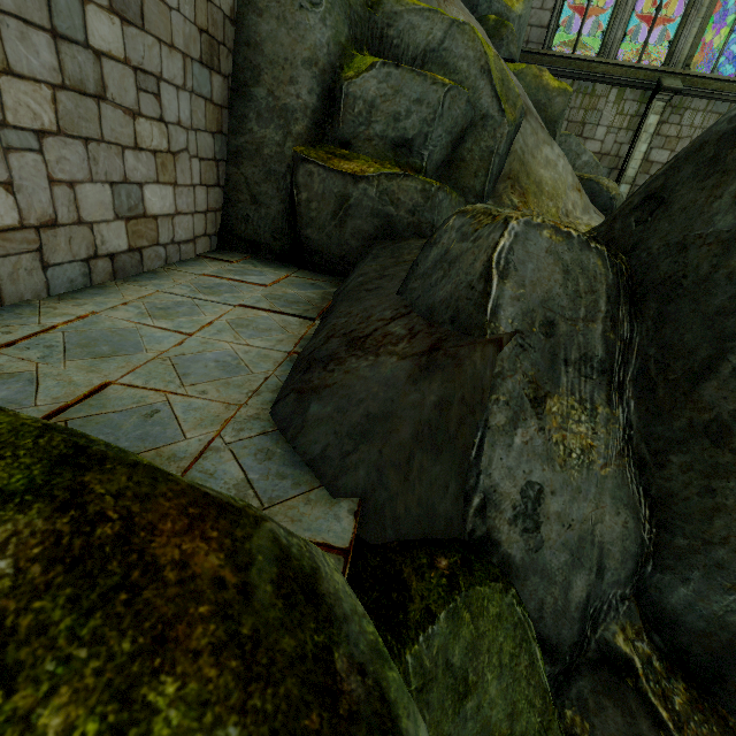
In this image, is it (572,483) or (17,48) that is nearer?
(572,483)

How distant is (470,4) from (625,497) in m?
12.8

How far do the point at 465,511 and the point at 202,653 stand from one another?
1.46 meters

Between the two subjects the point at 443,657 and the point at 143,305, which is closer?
the point at 443,657

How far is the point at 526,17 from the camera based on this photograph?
1072cm

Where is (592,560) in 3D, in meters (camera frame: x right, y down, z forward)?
(1.08, 0.93, 1.77)

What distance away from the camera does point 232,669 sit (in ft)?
1.61

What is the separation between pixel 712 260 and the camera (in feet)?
5.61

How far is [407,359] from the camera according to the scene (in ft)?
6.48

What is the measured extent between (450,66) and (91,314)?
20.3 feet

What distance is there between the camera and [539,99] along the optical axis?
9453 mm

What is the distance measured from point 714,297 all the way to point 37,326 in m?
4.00

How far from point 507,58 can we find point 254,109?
817 cm

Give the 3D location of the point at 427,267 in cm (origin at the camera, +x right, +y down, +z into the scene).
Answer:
(43, -73, 268)

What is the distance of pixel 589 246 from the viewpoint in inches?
82.5

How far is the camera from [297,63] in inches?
198

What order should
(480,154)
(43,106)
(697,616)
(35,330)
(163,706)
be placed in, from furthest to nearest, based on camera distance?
(480,154)
(43,106)
(35,330)
(697,616)
(163,706)

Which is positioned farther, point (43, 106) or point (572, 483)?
point (43, 106)

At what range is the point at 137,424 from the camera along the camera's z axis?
1.90m

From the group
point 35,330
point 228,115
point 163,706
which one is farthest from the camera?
point 228,115

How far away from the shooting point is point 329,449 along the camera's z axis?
1.78 metres

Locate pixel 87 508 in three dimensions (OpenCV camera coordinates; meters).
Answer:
(-0.43, 0.22, 0.57)

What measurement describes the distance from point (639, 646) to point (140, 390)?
2.98 m
